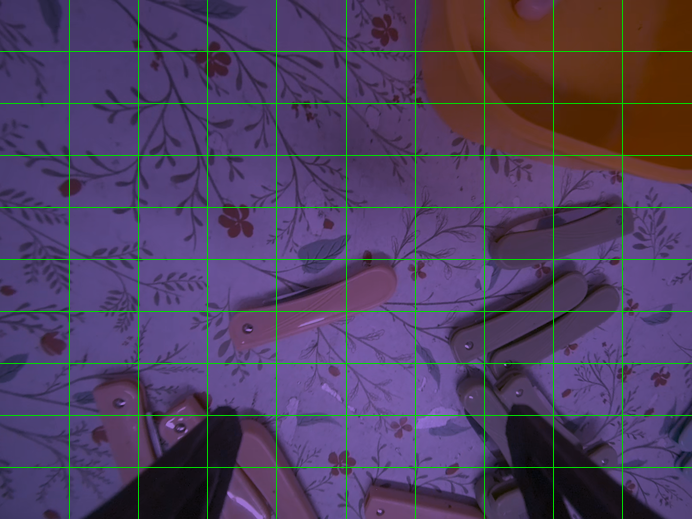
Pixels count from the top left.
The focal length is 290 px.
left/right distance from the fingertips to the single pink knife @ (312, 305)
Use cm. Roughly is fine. Left 4 centimeters.
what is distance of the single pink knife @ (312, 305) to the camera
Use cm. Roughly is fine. ~17 centimeters.
